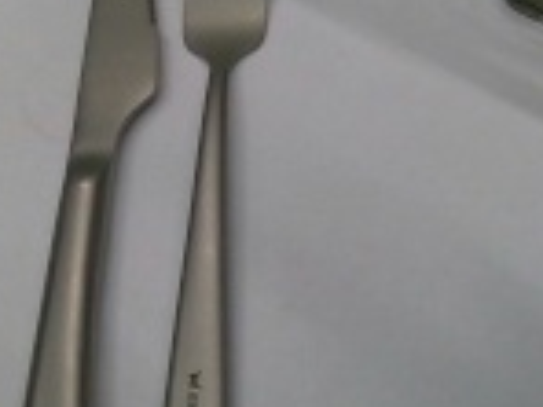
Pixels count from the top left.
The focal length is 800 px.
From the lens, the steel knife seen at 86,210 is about 180 millimeters away.
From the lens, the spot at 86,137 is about 195 millimeters away.
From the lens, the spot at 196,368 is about 157 millimeters away.
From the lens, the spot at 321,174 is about 188 millimeters away.
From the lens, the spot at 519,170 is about 186 millimeters away.
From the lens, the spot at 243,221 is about 180 millimeters away.
